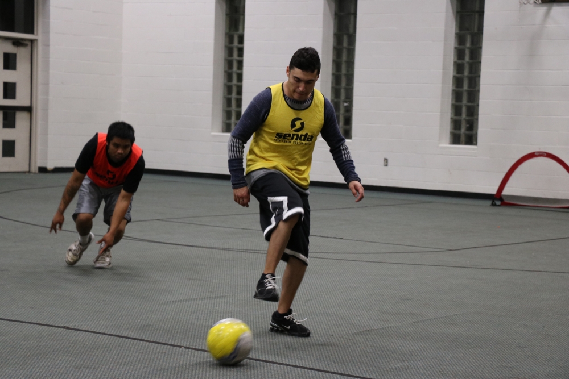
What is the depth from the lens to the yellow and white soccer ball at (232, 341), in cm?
363.3
